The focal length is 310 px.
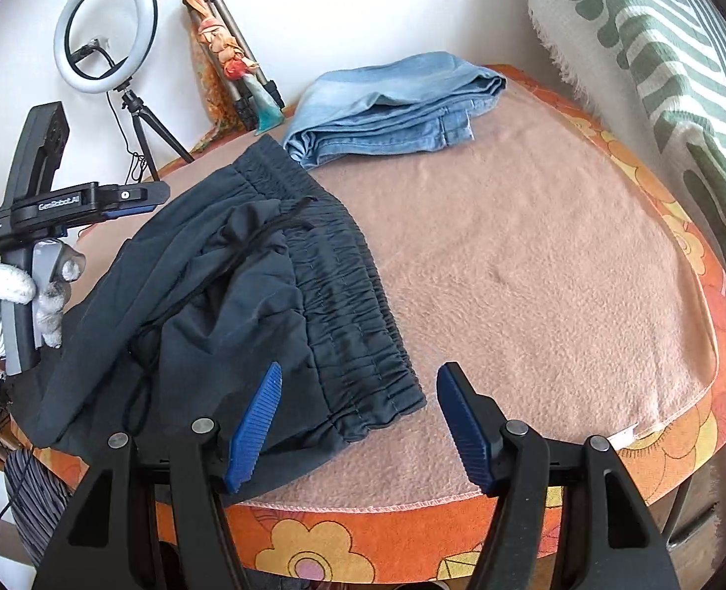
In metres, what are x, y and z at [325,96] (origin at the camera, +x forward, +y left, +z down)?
(0.323, 0.046, -0.247)

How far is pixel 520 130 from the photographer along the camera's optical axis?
277 mm

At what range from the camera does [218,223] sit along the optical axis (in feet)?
0.79

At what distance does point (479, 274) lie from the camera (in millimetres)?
195

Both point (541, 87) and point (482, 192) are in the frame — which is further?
point (541, 87)

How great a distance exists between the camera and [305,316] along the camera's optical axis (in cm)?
19.3

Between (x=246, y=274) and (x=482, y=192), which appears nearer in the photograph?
(x=246, y=274)

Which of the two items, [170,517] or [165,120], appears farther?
[165,120]

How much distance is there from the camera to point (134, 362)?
0.23 m

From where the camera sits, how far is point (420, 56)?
0.37 meters

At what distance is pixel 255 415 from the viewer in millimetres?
86

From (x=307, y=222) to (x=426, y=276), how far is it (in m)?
0.09

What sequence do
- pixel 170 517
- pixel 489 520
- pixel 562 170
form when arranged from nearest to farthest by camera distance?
pixel 489 520 < pixel 170 517 < pixel 562 170

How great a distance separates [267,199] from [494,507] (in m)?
0.28

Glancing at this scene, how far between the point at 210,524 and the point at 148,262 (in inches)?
10.69

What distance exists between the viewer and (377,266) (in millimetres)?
220

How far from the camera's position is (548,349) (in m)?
0.15

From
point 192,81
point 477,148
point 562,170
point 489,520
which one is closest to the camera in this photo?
point 489,520

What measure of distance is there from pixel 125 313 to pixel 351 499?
0.809 ft

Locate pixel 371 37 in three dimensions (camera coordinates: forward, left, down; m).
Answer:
(0.402, -0.019, -0.453)

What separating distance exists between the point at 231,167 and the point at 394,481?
0.977ft

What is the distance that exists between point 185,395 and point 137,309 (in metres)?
0.11

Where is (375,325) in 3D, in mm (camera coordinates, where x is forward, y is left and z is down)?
(180, -8, 18)
